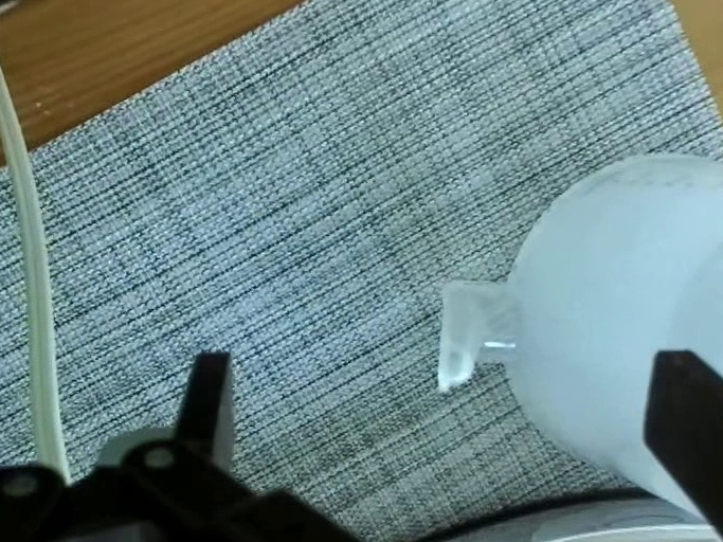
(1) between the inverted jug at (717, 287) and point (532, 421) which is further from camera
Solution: Point (532, 421).
